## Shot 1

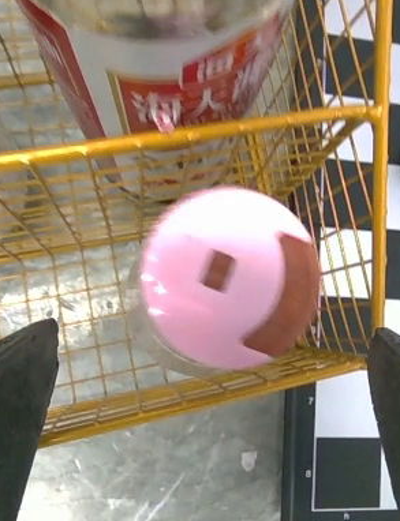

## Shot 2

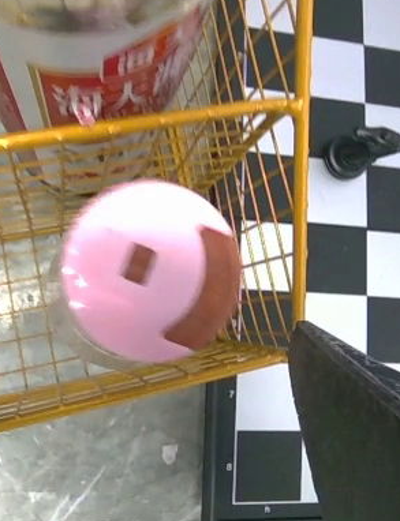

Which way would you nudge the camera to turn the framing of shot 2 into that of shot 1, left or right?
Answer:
left
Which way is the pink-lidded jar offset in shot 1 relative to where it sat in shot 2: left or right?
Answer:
right
